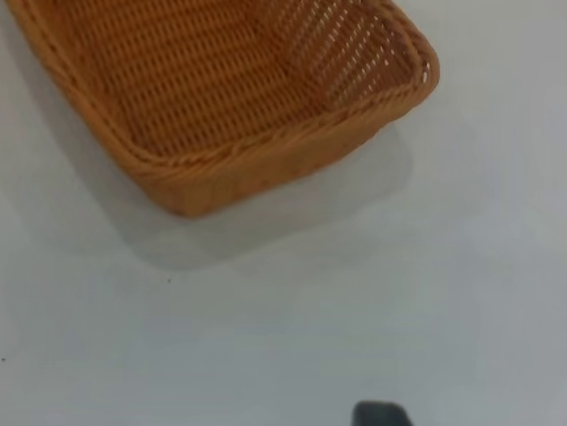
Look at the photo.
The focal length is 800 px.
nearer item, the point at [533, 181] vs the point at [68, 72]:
the point at [68, 72]
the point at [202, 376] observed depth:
440 mm
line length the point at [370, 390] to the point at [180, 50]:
267 mm
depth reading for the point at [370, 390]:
449 mm
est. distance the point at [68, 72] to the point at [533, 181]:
307 mm
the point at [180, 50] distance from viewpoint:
560 mm
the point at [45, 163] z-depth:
504 mm
